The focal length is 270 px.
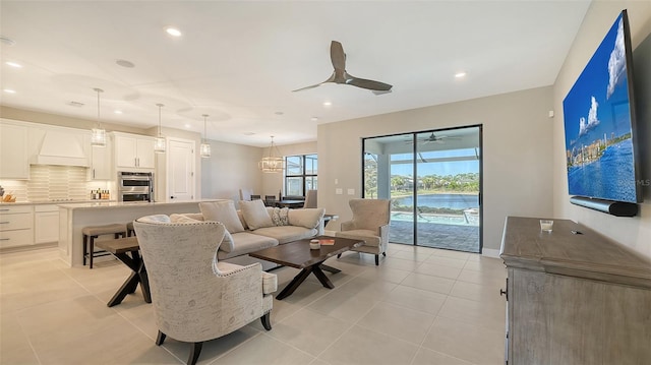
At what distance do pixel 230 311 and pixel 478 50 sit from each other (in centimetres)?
367

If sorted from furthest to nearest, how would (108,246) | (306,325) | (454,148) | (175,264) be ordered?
(454,148) → (108,246) → (306,325) → (175,264)

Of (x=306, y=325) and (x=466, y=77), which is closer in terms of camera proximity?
(x=306, y=325)

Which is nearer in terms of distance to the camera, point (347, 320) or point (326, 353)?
point (326, 353)

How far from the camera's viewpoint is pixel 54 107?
525 cm

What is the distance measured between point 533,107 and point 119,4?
548 cm

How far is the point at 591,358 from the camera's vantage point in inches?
42.6

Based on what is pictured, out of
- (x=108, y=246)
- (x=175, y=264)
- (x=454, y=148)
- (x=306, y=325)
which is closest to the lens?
(x=175, y=264)

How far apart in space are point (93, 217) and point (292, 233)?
322 cm

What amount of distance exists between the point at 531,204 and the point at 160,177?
26.0 feet

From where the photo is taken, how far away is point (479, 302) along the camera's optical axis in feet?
9.29

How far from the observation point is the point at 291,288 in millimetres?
3037

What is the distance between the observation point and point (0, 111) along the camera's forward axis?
16.9 ft

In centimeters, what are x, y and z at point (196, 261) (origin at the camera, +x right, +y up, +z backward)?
(-86, -53, -179)

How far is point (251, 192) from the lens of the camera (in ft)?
31.4

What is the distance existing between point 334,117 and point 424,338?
496 centimetres

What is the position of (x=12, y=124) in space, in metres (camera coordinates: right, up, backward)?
(-5.77, 1.07, -4.96)

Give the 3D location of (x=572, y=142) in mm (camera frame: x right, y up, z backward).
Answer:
(2135, 343, -2328)

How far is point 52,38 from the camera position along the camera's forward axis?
9.20ft

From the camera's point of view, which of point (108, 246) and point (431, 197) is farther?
point (431, 197)

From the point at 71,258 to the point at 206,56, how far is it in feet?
12.0

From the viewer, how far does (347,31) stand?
2707mm

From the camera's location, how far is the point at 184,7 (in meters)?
2.35
